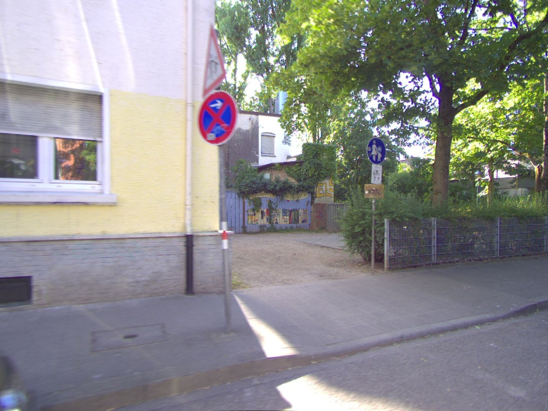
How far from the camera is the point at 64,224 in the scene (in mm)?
4673

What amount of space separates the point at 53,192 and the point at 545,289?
8.29 metres

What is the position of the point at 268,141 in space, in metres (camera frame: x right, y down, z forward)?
(-0.43, -4.49, 24.68)

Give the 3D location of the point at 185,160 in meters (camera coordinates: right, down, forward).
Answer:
(-1.43, -0.71, 5.40)

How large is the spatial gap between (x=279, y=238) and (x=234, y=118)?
385 inches

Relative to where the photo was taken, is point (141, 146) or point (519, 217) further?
point (519, 217)

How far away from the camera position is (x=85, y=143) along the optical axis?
17.7 feet

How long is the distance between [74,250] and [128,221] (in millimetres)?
847

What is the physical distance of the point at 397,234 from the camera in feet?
27.2

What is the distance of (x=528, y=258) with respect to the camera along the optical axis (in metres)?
9.48

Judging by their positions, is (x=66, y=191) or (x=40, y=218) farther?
(x=66, y=191)

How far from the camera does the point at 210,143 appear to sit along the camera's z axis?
152 inches

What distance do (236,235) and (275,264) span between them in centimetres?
652

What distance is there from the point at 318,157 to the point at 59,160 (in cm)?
1630

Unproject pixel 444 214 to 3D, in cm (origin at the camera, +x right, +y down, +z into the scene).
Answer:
(418, 22, 850)

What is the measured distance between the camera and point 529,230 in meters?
10.4

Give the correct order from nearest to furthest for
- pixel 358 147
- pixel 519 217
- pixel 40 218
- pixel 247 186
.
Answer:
1. pixel 40 218
2. pixel 519 217
3. pixel 247 186
4. pixel 358 147

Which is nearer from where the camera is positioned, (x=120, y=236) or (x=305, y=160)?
(x=120, y=236)

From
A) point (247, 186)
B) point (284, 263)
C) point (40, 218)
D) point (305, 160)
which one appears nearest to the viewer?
point (40, 218)

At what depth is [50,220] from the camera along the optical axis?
181 inches

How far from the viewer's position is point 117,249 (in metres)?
4.84

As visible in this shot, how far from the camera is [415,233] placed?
7.99 m

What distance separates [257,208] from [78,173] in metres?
13.2
